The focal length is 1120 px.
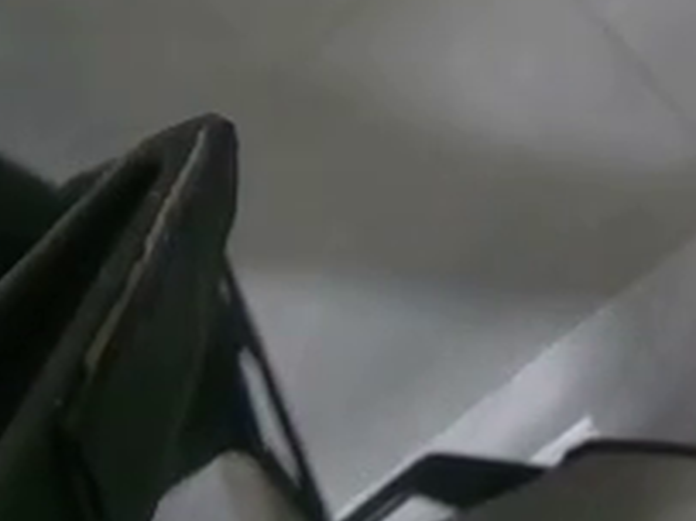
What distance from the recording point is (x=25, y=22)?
65.8cm

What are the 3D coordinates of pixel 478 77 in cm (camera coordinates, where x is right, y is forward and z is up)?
(8.6, 73.0, 12.0)

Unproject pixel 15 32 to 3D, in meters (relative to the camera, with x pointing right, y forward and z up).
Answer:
(-0.178, 0.663, 0.127)

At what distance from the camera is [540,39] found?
71.1 cm

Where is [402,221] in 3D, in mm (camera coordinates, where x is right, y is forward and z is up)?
(42, 820, 29)

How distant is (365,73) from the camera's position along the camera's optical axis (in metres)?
0.716

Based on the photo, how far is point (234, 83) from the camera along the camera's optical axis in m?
0.708

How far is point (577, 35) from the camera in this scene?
28.09 inches

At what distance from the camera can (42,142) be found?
0.726 m

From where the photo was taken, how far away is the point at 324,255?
32.70 inches

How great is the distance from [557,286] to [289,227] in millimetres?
230

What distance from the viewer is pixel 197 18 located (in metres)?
0.670

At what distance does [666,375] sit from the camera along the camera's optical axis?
0.876 meters
